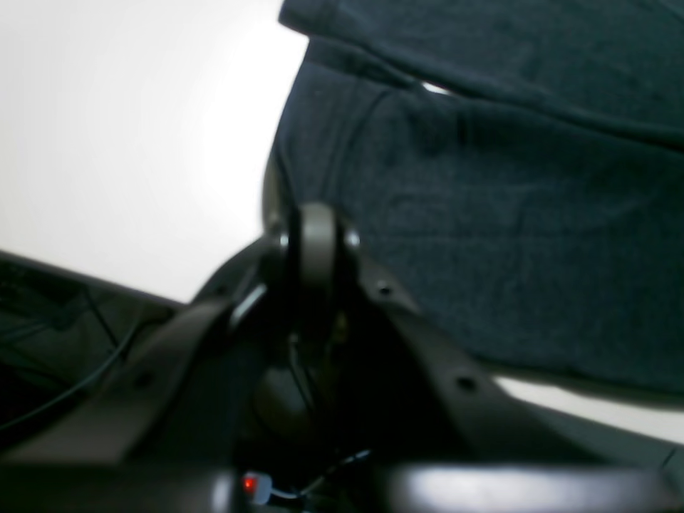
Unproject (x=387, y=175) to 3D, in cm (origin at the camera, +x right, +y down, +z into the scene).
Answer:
(1.6, -3.0, 14.6)

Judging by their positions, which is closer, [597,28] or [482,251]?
[482,251]

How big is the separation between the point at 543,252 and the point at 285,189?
10.1 centimetres

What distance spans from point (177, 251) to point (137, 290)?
16mm

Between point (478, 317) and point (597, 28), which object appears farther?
point (597, 28)

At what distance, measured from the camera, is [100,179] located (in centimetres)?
11.5

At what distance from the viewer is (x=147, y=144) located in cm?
12.4

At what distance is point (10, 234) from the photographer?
0.10 meters

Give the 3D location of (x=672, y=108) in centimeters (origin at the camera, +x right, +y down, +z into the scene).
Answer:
(16.9, -7.6, 21.5)

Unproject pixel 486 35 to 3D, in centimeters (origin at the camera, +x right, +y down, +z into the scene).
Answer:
(7.0, -10.8, 19.6)

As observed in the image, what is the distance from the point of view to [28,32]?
0.414ft

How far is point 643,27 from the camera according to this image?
23.9 centimetres

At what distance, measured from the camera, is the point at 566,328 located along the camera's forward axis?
0.14m

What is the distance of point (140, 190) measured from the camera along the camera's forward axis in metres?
0.12

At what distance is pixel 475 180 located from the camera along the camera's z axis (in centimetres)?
15.7

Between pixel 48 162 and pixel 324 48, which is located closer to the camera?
pixel 48 162

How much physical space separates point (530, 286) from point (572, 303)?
0.057 ft

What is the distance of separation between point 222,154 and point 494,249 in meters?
0.10

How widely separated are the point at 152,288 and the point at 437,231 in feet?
0.32

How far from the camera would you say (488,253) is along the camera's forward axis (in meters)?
0.15

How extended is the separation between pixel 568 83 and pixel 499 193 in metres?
0.09

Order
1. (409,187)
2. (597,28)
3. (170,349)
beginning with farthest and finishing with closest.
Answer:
(597,28), (409,187), (170,349)

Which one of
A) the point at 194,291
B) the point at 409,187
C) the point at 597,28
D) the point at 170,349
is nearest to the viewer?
the point at 170,349
